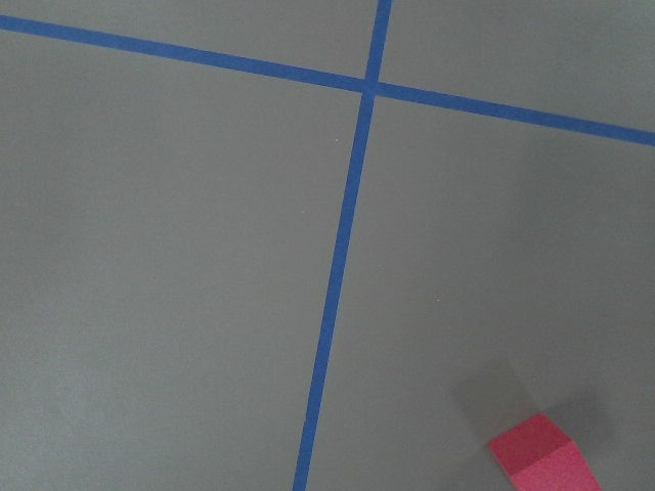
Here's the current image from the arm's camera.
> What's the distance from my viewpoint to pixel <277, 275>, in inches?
14.2 in
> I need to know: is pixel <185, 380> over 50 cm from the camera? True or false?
false
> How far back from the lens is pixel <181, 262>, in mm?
359 mm
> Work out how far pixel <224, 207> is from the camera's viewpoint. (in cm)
35.6 cm
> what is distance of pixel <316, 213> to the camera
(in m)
0.357 m
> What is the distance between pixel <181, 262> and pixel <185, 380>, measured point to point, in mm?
90 mm
